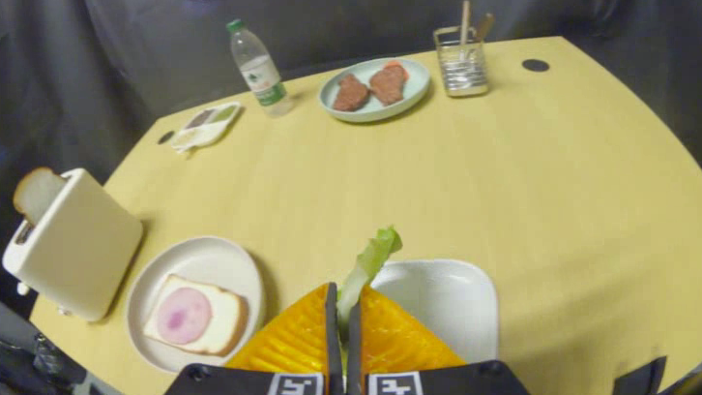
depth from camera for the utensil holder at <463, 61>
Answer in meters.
0.48 m
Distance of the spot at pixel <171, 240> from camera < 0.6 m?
Yes
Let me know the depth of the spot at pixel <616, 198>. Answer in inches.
11 in
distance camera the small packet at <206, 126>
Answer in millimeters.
662 mm
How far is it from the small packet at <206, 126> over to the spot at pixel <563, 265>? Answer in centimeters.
73 cm
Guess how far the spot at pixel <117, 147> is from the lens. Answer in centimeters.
89 cm
